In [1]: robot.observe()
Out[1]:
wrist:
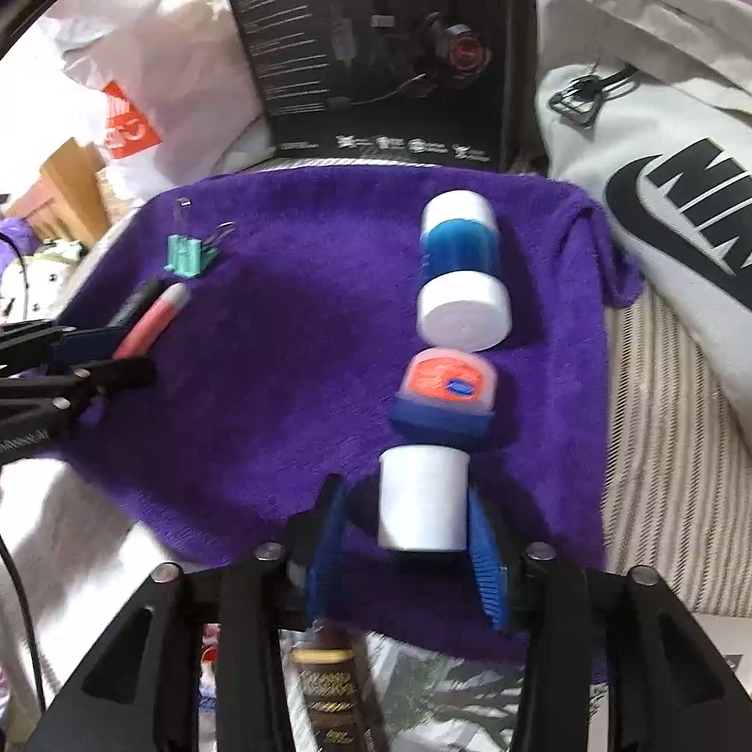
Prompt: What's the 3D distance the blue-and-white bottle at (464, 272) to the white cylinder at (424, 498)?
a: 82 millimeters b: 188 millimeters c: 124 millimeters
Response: a

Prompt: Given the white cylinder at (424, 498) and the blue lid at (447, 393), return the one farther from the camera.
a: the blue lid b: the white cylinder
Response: a

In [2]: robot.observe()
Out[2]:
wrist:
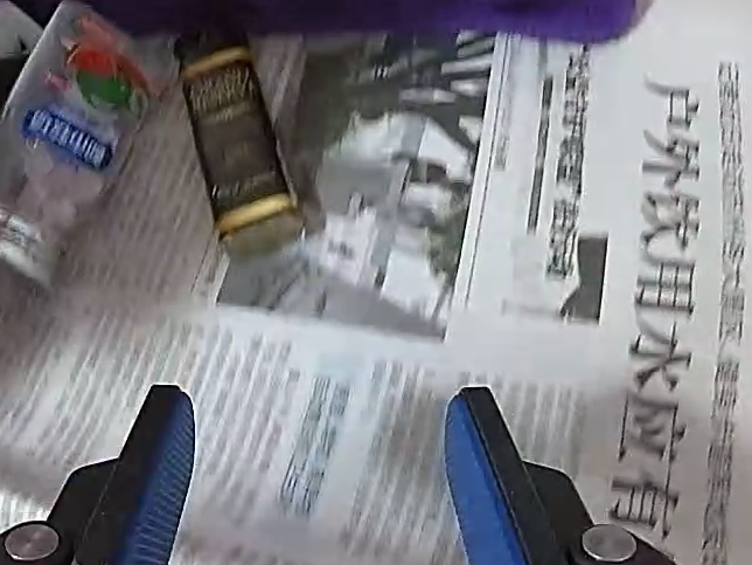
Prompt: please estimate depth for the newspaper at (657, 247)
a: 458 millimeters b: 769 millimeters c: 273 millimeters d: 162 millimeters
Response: d

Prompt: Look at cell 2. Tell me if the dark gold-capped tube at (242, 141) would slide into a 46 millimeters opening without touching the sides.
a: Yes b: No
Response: a

